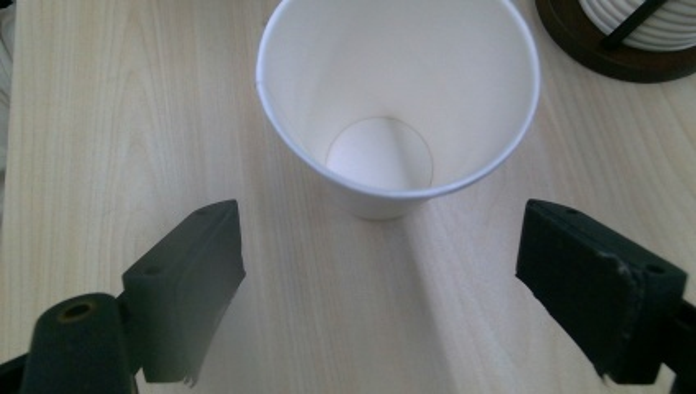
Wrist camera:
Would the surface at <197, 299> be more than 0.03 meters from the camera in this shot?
yep
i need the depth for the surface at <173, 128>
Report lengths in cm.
19.3 centimeters
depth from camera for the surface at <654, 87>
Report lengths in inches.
7.3 inches
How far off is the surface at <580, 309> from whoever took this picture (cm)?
7.4 centimeters
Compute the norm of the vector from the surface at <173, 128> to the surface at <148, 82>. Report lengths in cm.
3.4 centimeters
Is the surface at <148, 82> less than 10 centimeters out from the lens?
nope
